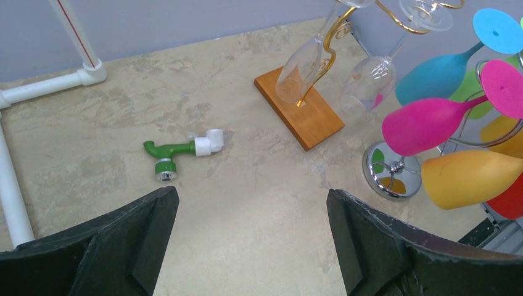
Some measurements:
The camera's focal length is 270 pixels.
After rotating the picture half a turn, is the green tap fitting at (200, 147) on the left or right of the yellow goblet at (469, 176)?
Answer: Right.
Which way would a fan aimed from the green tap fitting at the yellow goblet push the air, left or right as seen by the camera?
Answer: Right.
